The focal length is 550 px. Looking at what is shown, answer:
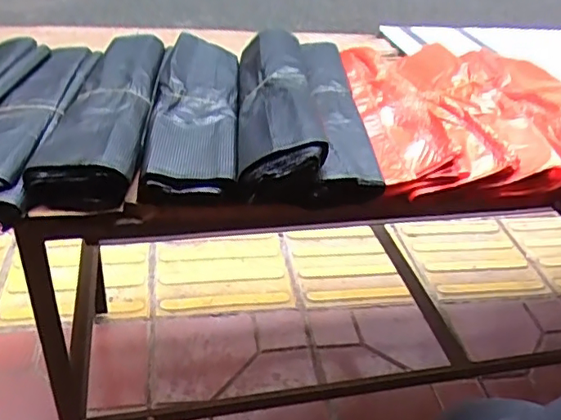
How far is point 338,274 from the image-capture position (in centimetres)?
128.6

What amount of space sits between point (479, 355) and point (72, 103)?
43.87 inches

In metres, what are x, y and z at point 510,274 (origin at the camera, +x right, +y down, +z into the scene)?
(0.585, 0.165, 1.398)

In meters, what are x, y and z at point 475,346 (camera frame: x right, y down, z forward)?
(0.463, 0.323, 1.304)

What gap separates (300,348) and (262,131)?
2.222ft

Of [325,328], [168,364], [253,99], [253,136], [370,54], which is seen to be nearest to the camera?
[253,136]

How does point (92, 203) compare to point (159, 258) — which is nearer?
point (92, 203)

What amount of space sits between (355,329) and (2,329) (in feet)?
2.308

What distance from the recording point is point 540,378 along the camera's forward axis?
3.433 ft

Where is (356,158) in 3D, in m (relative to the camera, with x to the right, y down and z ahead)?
(0.072, -0.049, 0.521)

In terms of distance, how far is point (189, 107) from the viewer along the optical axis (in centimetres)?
58.6

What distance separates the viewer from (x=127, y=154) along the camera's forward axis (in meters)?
0.493

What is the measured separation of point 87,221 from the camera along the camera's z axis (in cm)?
48.6

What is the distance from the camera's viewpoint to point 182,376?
3.359 ft

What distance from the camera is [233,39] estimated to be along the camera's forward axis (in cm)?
92.1

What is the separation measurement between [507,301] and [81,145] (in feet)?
3.677

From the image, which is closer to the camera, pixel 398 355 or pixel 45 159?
pixel 45 159

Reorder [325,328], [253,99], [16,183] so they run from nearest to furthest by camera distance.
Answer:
[16,183], [253,99], [325,328]

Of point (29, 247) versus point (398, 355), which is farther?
point (398, 355)

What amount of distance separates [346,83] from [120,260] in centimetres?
75.1

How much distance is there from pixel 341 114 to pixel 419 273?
0.863 meters

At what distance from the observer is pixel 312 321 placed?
3.725ft

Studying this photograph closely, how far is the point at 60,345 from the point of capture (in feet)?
1.908
